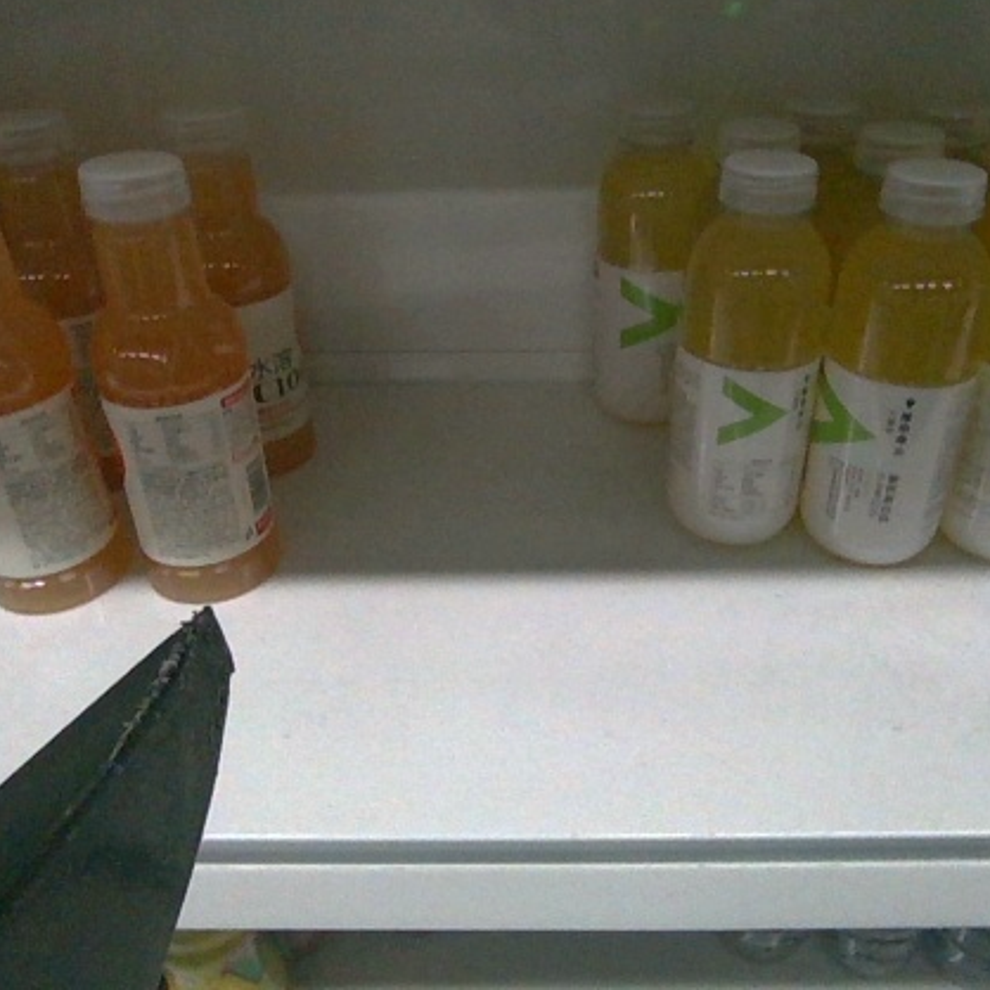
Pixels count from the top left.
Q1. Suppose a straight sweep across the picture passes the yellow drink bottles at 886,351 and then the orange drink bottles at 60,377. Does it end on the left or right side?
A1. left

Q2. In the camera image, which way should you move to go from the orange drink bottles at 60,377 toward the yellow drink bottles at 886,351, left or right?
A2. right

